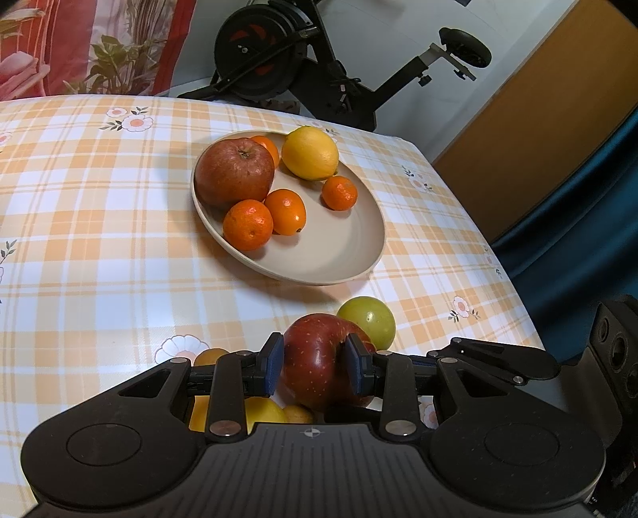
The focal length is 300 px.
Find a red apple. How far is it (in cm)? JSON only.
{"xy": [319, 359], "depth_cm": 14.6}
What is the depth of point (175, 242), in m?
0.218
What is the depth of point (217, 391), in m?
0.076
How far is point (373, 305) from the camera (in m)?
0.215
